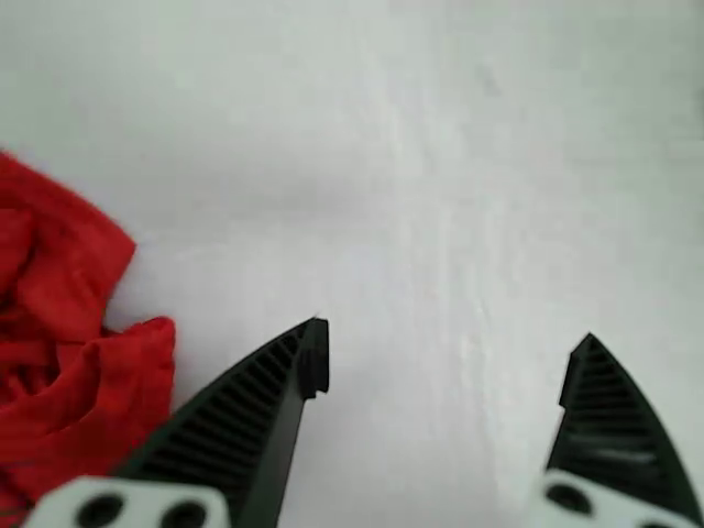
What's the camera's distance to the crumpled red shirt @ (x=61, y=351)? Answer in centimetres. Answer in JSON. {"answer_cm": 19.5}
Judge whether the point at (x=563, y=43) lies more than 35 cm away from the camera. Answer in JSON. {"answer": false}
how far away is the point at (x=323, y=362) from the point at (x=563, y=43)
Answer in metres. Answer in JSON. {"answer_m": 0.133}
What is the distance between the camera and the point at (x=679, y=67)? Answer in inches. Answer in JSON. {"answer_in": 6.5}
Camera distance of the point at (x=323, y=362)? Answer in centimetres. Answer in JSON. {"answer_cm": 12.6}
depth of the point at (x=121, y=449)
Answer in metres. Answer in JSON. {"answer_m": 0.190}
